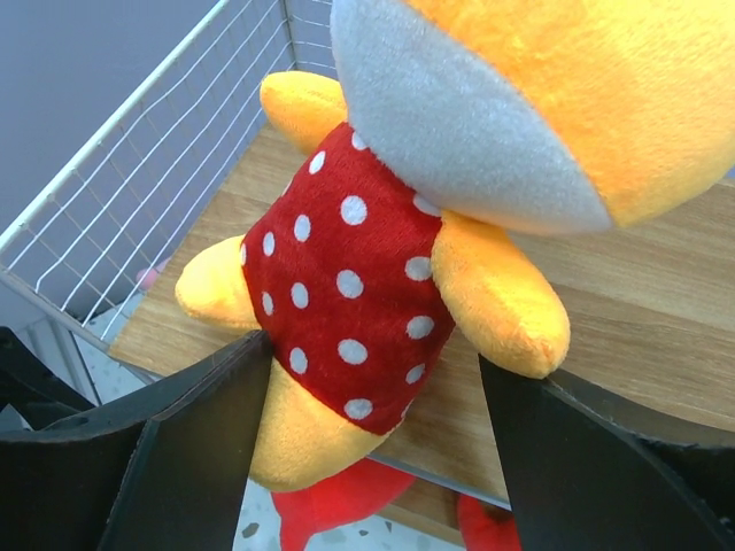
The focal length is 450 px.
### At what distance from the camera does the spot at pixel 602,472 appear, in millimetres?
68

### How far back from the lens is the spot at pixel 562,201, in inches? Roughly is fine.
3

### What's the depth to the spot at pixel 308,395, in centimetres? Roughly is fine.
14

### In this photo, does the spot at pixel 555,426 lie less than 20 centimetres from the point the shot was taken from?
Yes.

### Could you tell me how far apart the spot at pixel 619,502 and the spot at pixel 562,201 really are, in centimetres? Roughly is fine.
5

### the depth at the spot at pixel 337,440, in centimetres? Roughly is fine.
13

